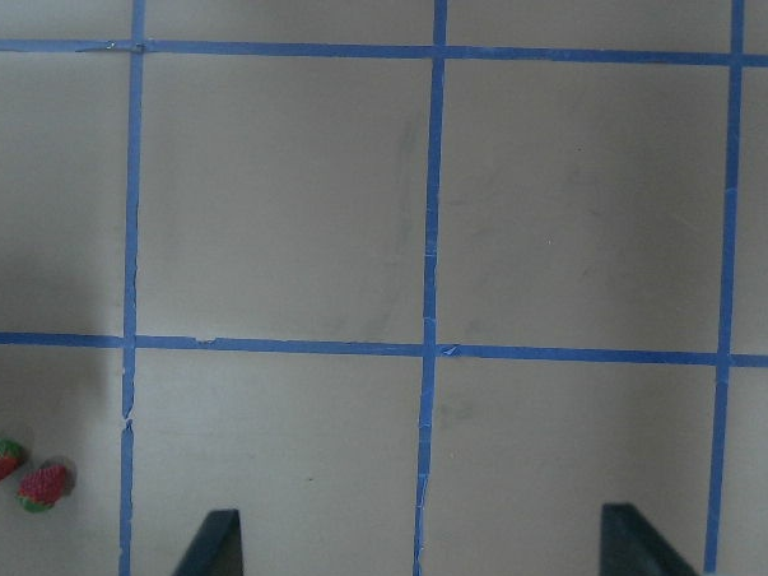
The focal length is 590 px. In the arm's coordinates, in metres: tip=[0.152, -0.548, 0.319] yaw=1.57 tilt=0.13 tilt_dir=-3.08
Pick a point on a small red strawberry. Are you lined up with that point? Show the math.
Small red strawberry: at (7, 455)
Where the gripper would land: (396, 389)
Gap right in the image ≈ -0.311 m
Gap up in the image ≈ -0.044 m
Image right, in the arm's axes = (cos(yaw), sin(yaw)) = (cos(1.57), sin(1.57)) = (0.001, 1.000)
Image up, in the arm's axes = (-sin(yaw), cos(yaw)) = (-1.000, 0.001)
Move = gap right × image right + gap up × image up = -0.311 × (0.001, 1.000) + (-0.044) × (-1.000, 0.001) = (0.044, -0.311) m
New position = tip + move = (0.152, -0.548) + (0.044, -0.311) = (0.196, -0.859) m
Length of the move = √(0.044² + (-0.311)²) = 0.314 m
Lined up (within 0.02 m)? 0.314 ≥ 0.02, so no
